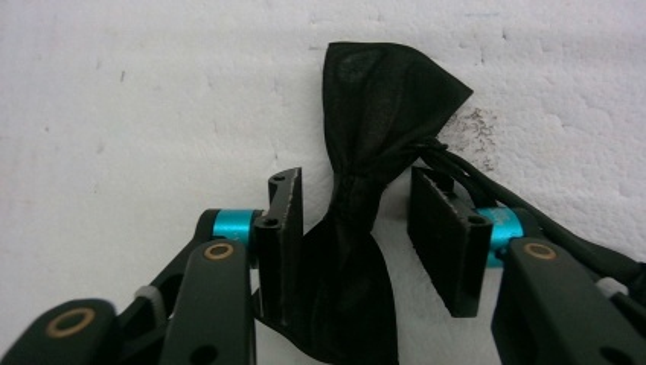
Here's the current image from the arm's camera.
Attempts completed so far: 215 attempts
Prompt: Work out how far the black cloth seen at (389, 98) is from the spot at (416, 347).
Response: Looks like 7.8 centimeters.

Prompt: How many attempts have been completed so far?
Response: So far, 215 attempts have been completed.

Prompt: Is distance camera to the spot at (466, 298) smaller than 10 centimeters?
Response: yes

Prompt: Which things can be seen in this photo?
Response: A black bow tie with a strap, two black gripper jaws with blue fittings, and a white surface are in view.

Prompt: What's the range from the camera to the spot at (241, 268)?
Response: That's 6.3 centimeters.

Prompt: what depth is the black cloth seen at (389, 98) at
Response: 9.2 centimeters from the camera.

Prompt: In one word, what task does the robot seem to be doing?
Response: Grasping

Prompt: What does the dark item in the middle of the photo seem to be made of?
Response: It seems to be made of a smooth, slightly shiny fabric.

